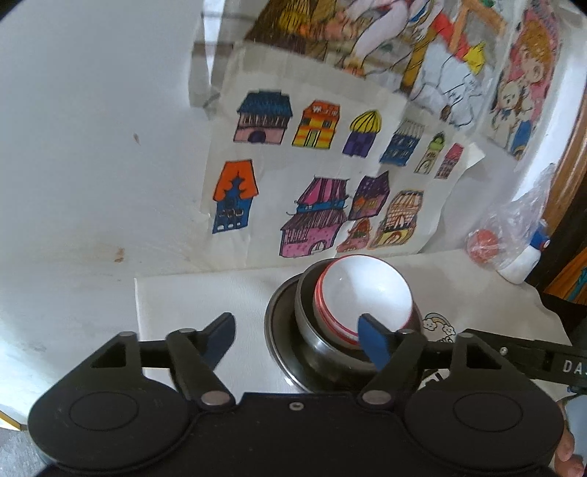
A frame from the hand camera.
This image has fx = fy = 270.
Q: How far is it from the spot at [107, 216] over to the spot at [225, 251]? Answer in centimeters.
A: It's about 13.6 centimeters.
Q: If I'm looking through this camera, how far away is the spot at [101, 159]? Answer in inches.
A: That's 7.0 inches.
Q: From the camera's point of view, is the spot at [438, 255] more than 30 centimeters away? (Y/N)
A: Y
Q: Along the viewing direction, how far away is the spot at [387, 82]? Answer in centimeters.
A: Maybe 23.1 centimeters.
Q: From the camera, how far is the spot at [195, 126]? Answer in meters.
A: Estimated at 0.198 meters.
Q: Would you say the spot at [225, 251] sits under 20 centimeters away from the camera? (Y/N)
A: N
